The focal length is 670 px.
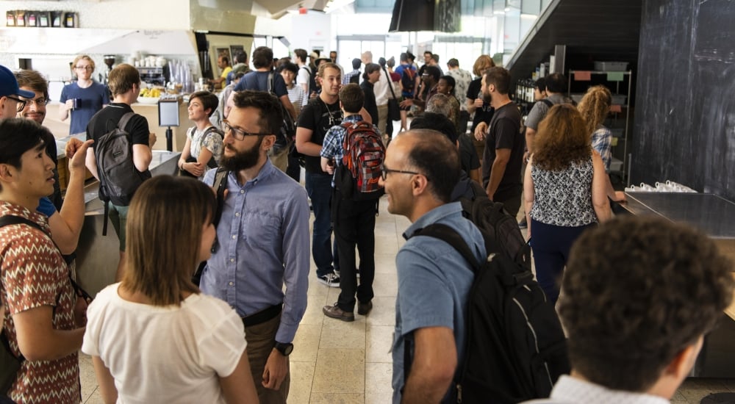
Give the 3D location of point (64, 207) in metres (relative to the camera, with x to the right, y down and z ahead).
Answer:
(-1.20, 0.02, 2.66)

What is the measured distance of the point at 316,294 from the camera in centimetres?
543

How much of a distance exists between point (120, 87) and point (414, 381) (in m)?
3.51

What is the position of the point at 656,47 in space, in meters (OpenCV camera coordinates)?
(2.61, -1.39, 6.03)

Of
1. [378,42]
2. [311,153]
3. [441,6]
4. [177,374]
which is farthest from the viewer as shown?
[378,42]

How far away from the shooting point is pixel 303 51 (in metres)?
12.9

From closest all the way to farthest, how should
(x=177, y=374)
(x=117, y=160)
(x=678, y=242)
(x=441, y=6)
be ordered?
1. (x=678, y=242)
2. (x=177, y=374)
3. (x=117, y=160)
4. (x=441, y=6)

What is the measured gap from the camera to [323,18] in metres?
36.0

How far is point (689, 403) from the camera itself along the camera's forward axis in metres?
3.73

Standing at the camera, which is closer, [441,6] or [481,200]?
[481,200]

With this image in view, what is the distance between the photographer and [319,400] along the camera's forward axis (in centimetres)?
381

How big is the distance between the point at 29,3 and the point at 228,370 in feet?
46.0

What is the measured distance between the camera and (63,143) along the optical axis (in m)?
5.62

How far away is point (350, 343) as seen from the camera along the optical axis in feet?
15.0

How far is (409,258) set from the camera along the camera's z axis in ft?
6.11

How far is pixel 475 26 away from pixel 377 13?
23.2 meters

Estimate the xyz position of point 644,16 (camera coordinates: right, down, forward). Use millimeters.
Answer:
(2645, -1774, 6398)

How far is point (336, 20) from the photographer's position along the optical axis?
40.8 metres

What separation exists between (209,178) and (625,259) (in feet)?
6.69

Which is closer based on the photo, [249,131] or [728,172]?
[249,131]

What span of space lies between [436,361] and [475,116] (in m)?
6.18

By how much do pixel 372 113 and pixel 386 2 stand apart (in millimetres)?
34684

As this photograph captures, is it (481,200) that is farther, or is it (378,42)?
(378,42)
